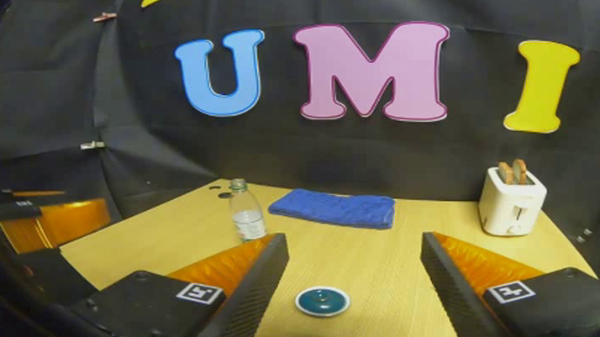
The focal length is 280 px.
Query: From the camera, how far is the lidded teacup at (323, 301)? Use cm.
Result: 43.6
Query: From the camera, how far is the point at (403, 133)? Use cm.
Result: 68.2
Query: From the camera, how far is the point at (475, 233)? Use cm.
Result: 58.8
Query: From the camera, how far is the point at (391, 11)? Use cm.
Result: 53.7
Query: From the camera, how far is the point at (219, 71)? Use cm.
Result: 79.5
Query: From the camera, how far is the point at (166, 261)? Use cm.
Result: 58.3
